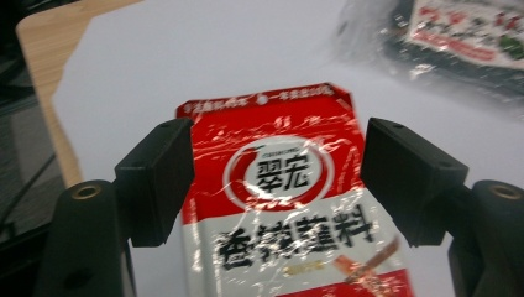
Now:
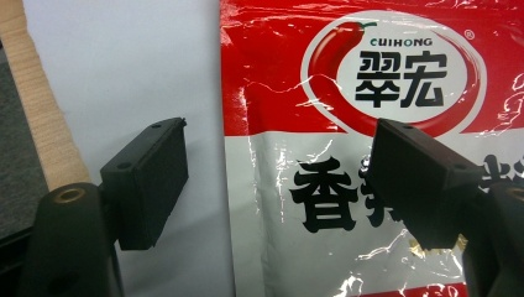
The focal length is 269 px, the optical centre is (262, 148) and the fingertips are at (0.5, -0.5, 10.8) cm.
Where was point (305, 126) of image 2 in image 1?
[226, 212]
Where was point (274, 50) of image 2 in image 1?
[207, 172]
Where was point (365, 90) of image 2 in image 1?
[262, 184]
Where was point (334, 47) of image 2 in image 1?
[241, 164]
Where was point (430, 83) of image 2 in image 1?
[300, 173]
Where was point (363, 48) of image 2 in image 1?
[259, 160]
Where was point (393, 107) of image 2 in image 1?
[280, 191]
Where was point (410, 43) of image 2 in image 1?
[286, 152]
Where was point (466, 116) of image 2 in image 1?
[323, 189]
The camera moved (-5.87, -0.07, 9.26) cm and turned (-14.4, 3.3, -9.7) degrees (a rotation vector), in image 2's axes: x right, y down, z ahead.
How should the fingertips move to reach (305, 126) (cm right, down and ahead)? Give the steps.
Same point in image 1: (226, 212)
Lens distortion: small
With the camera's turn undone = (226, 212) rotated by (14.4, -3.3, 9.7) degrees = (207, 136)
Parallax in x = 207 - 305 = -98 px
Pixels from centre = 207 - 262 = -55 px
Depth = (focal length * move right - pixels from centre * move ahead) / parallax = (269 * (-5.87) - (-55) * 9.26) / (-98) = (-1579.03 - (-509.3)) / (-98) = -1069.73 / (-98) = 10.9 cm
Right of the camera = (x - centre x) * depth / focal length = (305 - 262) * 10.9 / 269 = 1.7 cm
Down from the camera = (y - centre y) * depth / focal length = (126 - 148) * 10.9 / 269 = -0.9 cm
Offset = (right, down, depth) - fingertips = (1.7, -0.9, 10.9) - (0.5, -0.5, 10.8) = (1.2, -0.4, 0.1) cm
Between the fingers? yes
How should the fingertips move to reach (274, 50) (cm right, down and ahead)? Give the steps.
Same point in image 1: (207, 172)
Lens distortion: small
With the camera's turn undone = (207, 172) rotated by (14.4, -3.3, 9.7) degrees = (192, 93)
Parallax in x = 192 - 274 = -82 px
Pixels from centre = 192 - 262 = -70 px
Depth = (focal length * move right - pixels from centre * move ahead) / parallax = (269 * (-5.87) - (-70) * 9.26) / (-82) = (-1579.03 - (-648.2)) / (-82) = -930.83 / (-82) = 11.4 cm
Right of the camera = (x - centre x) * depth / focal length = (274 - 262) * 11.4 / 269 = 0.5 cm
Down from the camera = (y - centre y) * depth / focal length = (50 - 148) * 11.4 / 269 = -4.2 cm
Offset = (right, down, depth) - fingertips = (0.5, -4.2, 11.4) - (0.5, -0.5, 10.8) = (0.0, -3.7, 0.6) cm
Between the fingers? no
